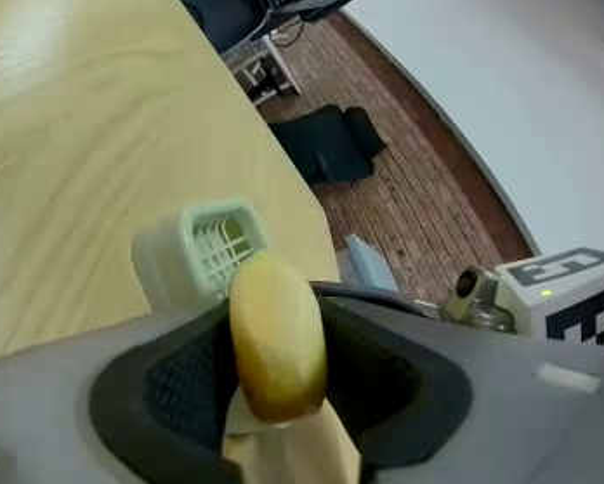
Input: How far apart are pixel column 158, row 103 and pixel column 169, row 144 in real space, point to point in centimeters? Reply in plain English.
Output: The distance from pixel column 158, row 103 to pixel column 169, row 144 is 3.9 centimeters.
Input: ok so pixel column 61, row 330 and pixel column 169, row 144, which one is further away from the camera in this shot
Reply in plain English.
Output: Of pixel column 61, row 330 and pixel column 169, row 144, the one with the larger depth is pixel column 169, row 144.
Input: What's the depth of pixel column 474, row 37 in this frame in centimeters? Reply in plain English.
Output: The depth of pixel column 474, row 37 is 119.6 centimeters.
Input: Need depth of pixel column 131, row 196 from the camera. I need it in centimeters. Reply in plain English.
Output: The depth of pixel column 131, row 196 is 11.9 centimeters.
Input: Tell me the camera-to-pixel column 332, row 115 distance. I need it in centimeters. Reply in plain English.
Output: The camera sees pixel column 332, row 115 at a depth of 143.8 centimeters.
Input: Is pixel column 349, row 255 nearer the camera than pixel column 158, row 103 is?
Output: no
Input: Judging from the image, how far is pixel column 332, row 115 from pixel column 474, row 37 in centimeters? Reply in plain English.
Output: A string stretched from pixel column 332, row 115 to pixel column 474, row 37 would measure 110.3 centimeters.
